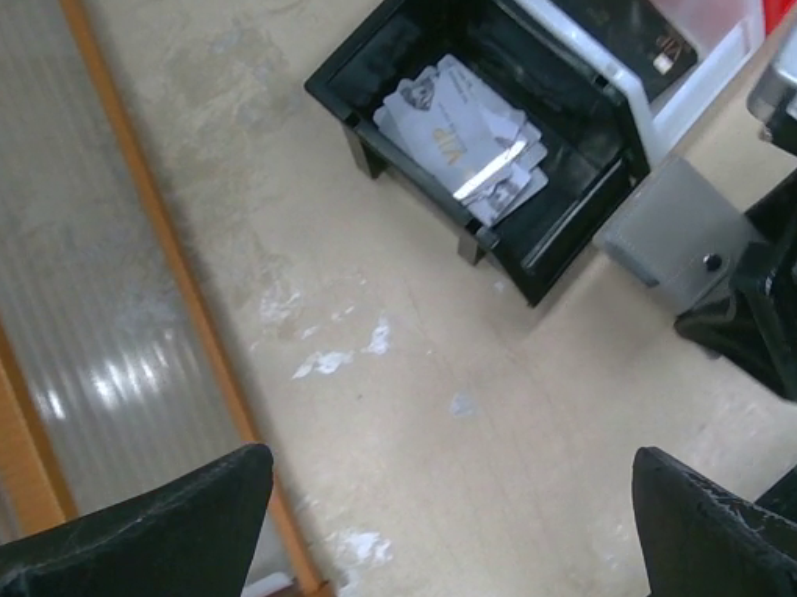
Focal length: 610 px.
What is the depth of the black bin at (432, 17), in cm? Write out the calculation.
Actual span ≈ 11.8 cm
Opposite edges: (422, 192), (553, 41)
Apparent span = √((553 − 422)² + (192 − 41)²) = 200 px
Distance = focal length × actual span / apparent span = 610 × 11.8 / 200 = 36.0 cm
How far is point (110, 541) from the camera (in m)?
0.085
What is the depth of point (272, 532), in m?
0.384
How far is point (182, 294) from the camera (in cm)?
37.3
